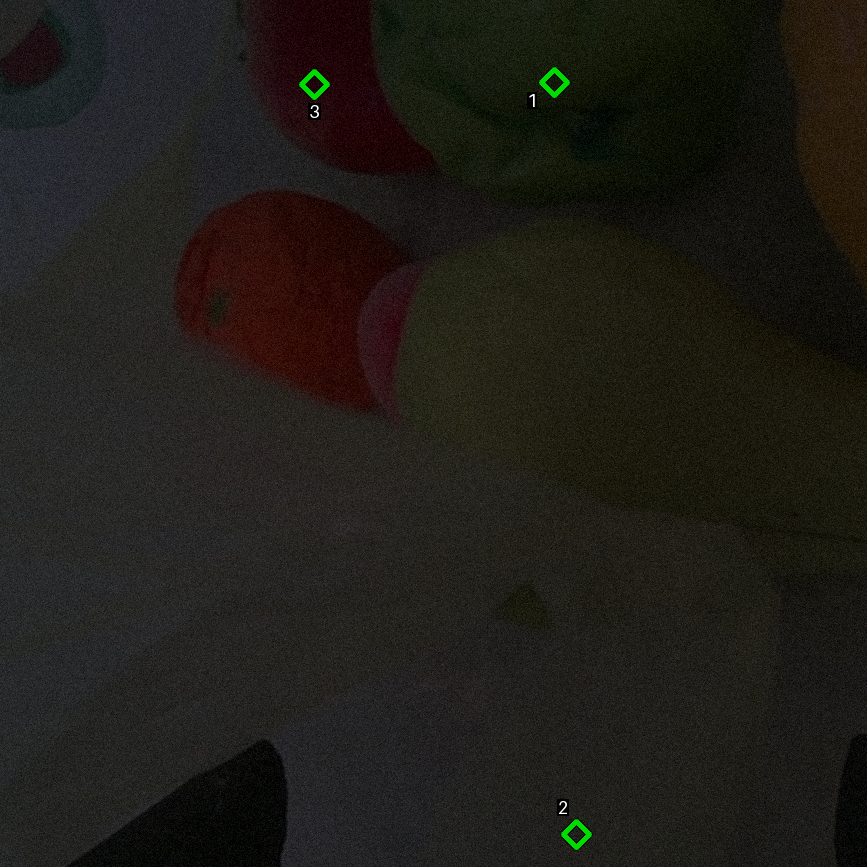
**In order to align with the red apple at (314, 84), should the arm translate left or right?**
To line up with the red apple at (314, 84), the gripper must shift left.

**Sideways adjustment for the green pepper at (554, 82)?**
Centering the tool tip on the green pepper at (554, 82) calls for a sideways translation of 0.1 centimeters left.

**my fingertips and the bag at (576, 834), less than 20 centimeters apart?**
yes

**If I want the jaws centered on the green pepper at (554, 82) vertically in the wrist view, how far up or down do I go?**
In the gripper frame, the vertical correction needed to align with the green pepper at (554, 82) is 7.3 centimeters up.

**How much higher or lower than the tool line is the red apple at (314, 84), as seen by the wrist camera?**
The vertical component of the red apple at (314, 84)'s offset from the gripper axis, in the wrist image, is 7.3 centimeters up.

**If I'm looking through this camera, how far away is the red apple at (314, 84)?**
The red apple at (314, 84) is at a depth of 19.2 centimeters.

